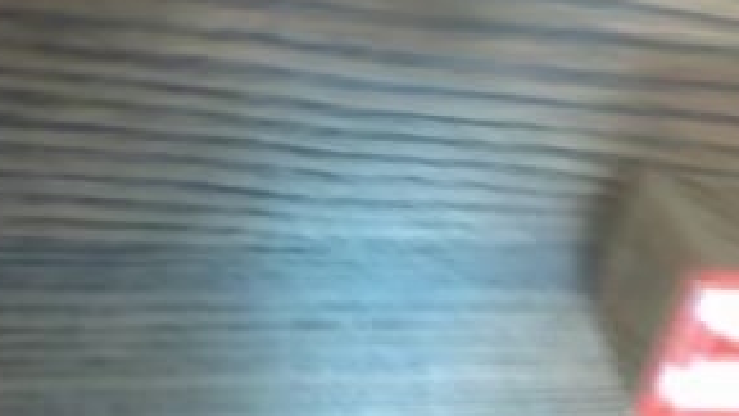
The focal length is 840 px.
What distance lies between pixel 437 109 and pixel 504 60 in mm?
12

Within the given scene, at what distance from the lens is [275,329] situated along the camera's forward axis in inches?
5.75

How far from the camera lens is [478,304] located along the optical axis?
14.5cm

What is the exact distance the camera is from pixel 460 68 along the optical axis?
0.400 feet

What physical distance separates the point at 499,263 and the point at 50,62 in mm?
72

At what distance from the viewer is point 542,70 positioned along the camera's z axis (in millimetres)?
123

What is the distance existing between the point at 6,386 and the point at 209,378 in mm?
31

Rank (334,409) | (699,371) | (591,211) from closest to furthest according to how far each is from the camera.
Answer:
1. (699,371)
2. (591,211)
3. (334,409)

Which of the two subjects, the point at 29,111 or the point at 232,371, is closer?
the point at 29,111

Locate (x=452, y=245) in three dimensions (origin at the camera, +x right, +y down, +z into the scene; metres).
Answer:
(0.014, 0.006, 0.139)

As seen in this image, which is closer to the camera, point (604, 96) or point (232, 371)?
point (604, 96)

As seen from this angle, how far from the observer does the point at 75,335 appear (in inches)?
5.68

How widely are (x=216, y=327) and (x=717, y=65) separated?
9.1 cm

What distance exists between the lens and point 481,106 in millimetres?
125

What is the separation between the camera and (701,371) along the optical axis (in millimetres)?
116

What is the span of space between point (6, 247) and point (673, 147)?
10.3 cm

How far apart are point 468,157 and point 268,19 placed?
3.5 centimetres

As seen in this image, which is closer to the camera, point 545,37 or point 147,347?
point 545,37

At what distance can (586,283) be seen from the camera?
0.473 ft

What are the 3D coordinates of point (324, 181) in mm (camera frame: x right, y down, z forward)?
(-6, -4, 131)

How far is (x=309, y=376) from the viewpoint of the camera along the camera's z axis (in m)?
0.15

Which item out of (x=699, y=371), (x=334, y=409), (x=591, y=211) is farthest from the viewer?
(x=334, y=409)

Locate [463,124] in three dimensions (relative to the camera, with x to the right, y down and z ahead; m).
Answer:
(0.014, -0.013, 0.127)
